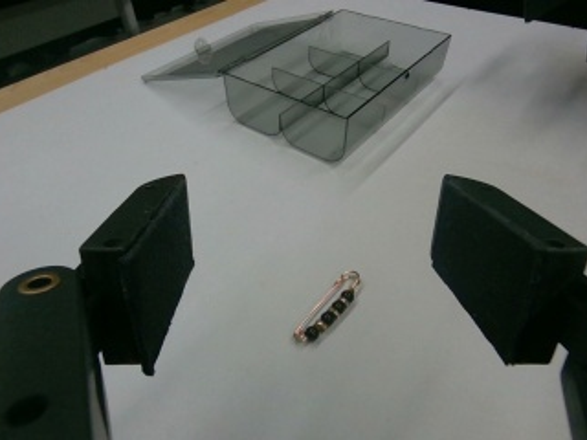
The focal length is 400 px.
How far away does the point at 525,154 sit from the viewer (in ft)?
1.052

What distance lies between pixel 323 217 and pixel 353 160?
6.8cm

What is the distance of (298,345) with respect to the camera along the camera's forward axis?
0.691 ft

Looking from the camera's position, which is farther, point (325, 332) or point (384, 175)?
point (384, 175)

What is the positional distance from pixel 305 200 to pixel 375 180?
2.24 inches

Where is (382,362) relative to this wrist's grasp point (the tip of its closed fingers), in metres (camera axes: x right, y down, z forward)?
(0.043, 0.077, 0.096)

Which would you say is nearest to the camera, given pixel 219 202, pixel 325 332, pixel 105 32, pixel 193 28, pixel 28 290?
pixel 28 290

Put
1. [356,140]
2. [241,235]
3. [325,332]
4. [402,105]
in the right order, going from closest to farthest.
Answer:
[325,332], [241,235], [356,140], [402,105]

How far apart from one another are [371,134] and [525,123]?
0.138 m

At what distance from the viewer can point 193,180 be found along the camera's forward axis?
0.305 metres

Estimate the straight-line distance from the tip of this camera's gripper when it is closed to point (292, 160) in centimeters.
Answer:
21.7

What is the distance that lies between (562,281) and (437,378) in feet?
0.461

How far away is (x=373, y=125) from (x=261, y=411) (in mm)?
236

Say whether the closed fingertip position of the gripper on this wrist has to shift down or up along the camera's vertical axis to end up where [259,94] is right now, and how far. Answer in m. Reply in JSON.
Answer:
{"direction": "up", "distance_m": 0.095}

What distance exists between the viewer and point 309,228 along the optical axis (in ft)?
0.883

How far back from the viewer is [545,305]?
0.077m

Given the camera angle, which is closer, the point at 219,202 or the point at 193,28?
the point at 219,202

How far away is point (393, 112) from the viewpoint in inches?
14.01

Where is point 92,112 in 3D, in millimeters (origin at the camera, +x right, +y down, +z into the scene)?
(-193, -103, 376)

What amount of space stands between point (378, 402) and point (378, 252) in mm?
94

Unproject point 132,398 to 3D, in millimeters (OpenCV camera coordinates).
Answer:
(-79, 88, 192)

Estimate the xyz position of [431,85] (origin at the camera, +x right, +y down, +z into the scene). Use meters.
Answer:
(0.139, -0.136, 0.402)

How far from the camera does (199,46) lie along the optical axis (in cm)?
45.4

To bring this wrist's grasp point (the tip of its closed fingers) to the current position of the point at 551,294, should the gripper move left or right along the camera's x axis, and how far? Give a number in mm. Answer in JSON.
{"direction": "right", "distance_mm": 47}

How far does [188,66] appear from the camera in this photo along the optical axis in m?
0.429

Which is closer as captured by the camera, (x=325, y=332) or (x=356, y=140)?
(x=325, y=332)

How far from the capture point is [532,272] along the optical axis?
0.246 feet
